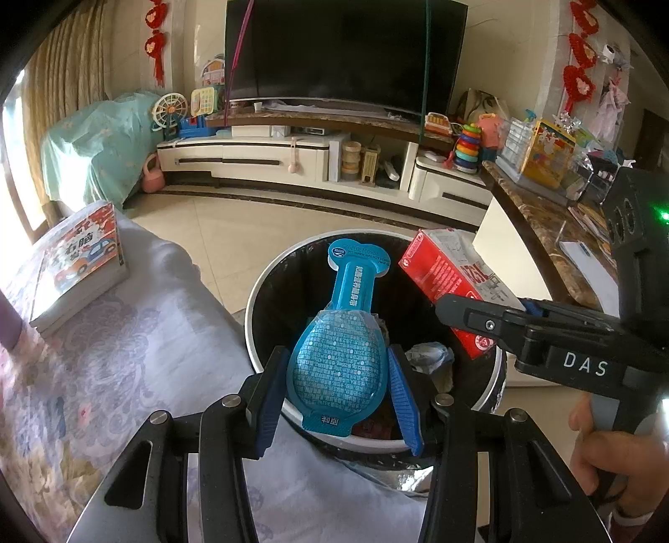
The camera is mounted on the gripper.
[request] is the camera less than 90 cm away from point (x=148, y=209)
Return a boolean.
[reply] false
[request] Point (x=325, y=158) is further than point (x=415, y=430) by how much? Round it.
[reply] approximately 97 cm
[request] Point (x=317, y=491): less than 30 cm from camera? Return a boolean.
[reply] true
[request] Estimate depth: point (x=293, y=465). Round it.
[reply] approximately 12 cm
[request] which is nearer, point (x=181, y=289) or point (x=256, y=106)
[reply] point (x=181, y=289)
